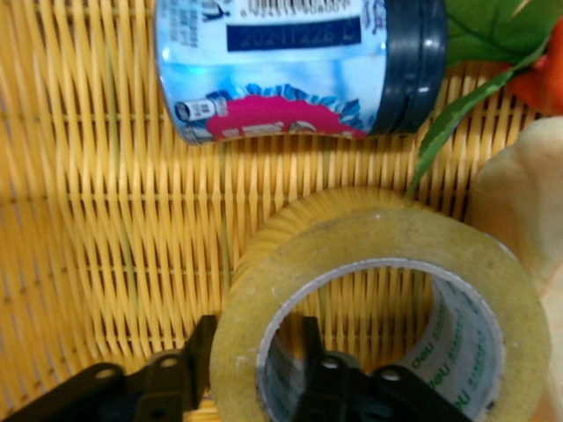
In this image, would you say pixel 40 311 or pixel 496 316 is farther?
pixel 40 311

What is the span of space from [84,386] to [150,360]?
0.022 meters

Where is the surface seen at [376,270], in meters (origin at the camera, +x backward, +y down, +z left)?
(-0.156, 0.027, -0.043)

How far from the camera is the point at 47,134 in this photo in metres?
0.137

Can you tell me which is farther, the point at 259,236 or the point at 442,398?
the point at 259,236

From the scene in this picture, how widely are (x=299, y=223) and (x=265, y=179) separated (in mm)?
37

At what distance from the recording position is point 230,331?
0.108 m

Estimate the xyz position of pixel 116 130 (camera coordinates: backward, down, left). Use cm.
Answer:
(-13.9, -3.4, 6.9)

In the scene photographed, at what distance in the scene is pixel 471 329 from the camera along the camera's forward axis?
0.404ft

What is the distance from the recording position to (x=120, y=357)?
0.549 feet

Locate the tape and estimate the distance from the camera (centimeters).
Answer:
(387,308), 16.1 centimeters

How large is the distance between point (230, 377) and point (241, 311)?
2.5 cm

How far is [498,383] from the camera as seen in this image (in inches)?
4.46

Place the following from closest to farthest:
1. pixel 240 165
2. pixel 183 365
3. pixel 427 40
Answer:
pixel 427 40
pixel 183 365
pixel 240 165

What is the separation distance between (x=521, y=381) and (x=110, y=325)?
6.67 inches

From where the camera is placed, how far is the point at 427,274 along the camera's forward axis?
6.09 inches

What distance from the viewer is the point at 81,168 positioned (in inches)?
5.61

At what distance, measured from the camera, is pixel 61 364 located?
153mm
